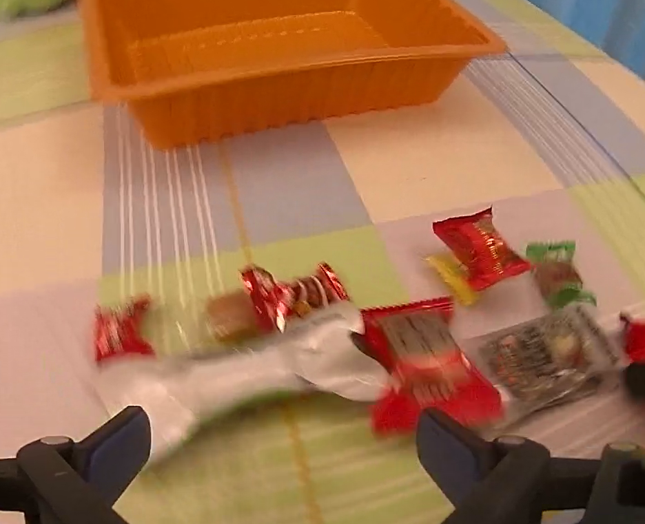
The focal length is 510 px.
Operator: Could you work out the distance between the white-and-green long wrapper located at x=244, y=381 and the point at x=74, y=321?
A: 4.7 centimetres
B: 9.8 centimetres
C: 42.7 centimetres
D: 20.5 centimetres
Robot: B
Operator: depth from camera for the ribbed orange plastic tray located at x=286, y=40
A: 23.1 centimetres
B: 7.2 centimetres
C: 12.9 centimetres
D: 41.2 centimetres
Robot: D
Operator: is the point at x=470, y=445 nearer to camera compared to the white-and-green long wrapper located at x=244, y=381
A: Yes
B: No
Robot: A
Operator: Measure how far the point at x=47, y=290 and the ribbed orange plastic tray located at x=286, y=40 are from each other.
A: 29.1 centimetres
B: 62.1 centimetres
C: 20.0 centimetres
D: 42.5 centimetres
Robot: A
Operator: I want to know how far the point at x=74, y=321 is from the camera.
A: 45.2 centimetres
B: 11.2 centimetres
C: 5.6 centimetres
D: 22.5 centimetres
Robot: D
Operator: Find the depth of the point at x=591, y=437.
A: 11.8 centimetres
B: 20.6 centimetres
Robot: B
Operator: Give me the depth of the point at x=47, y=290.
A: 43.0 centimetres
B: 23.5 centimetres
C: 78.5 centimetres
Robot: B
